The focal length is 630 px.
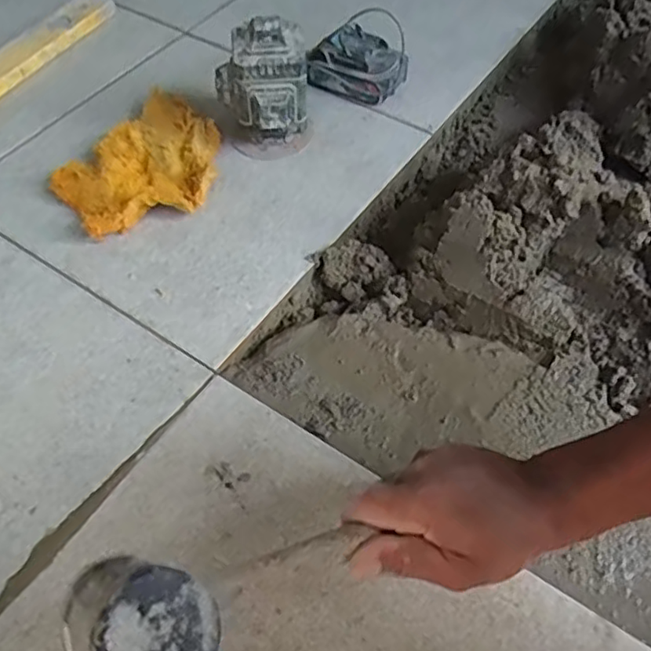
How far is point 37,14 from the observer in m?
0.950

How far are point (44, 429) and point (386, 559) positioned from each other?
12.99 inches

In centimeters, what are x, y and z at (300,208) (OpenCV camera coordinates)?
(-2.7, -12.9, 69.0)

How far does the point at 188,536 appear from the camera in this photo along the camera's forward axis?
0.479 meters

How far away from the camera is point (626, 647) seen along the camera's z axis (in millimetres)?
429

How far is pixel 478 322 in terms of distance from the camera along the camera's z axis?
59.2cm

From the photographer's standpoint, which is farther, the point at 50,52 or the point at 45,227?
the point at 50,52

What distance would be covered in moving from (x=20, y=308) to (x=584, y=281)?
547mm

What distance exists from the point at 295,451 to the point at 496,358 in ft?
0.660

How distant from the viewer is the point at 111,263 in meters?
0.644

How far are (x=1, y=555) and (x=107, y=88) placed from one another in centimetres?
62.2

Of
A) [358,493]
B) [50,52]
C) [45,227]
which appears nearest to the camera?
[358,493]

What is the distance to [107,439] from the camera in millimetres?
530

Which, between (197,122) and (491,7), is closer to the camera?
(197,122)

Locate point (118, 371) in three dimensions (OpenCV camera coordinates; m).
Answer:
(-0.188, 0.042, 0.570)

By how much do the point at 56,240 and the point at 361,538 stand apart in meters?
0.476

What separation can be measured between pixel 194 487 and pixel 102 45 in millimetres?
685

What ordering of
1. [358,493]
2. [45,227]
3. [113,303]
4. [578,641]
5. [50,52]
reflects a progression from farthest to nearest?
[50,52] → [45,227] → [113,303] → [578,641] → [358,493]

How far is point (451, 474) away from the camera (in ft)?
1.235

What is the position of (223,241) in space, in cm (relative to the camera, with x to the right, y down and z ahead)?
(-10.8, -8.9, 66.1)

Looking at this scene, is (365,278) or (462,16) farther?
(462,16)

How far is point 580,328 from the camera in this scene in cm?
56.5

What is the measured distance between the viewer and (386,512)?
371 millimetres
